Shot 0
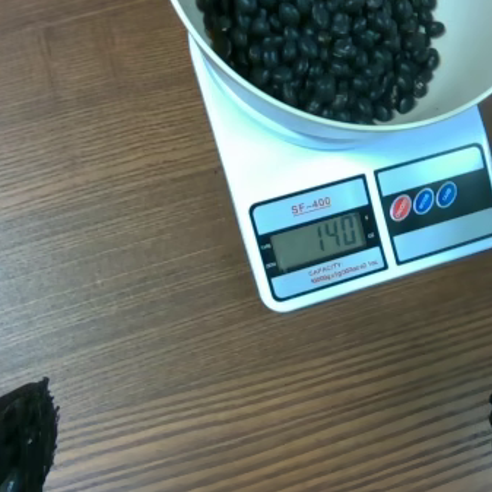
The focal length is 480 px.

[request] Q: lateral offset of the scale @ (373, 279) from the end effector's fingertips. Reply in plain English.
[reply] That's 5.0 cm to the right.
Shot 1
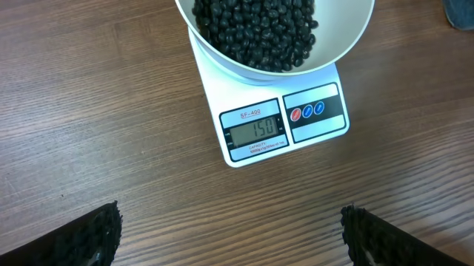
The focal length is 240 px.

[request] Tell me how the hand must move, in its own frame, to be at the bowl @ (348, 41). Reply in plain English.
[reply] Looks like 9.2 cm to the right, 5.4 cm up and 14.0 cm forward.
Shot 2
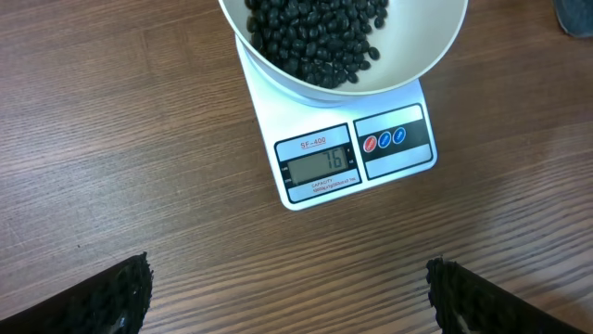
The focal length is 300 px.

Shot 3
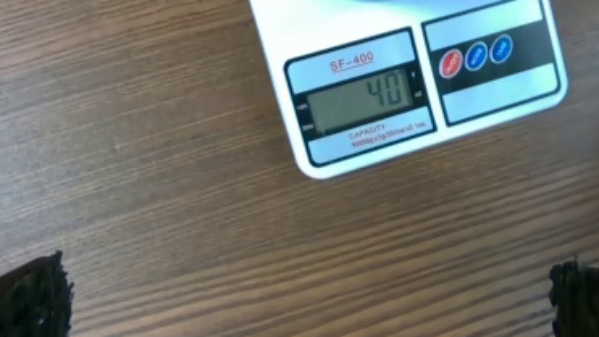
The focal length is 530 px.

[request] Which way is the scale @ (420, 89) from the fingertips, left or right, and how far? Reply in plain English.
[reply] 4.9 cm to the right, more or less.
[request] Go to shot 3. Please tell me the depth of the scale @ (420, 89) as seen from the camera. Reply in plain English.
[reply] The scale @ (420, 89) sits about 26.8 cm away.
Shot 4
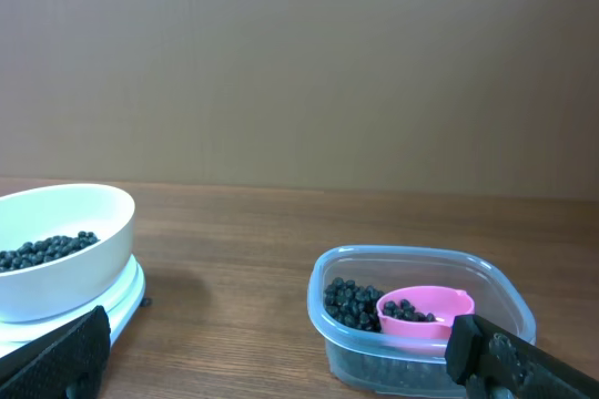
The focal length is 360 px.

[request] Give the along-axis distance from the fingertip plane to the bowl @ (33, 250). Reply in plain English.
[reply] Around 22.5 cm forward.
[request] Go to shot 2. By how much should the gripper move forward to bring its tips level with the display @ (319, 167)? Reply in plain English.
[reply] The display @ (319, 167) is 16.6 cm ahead.
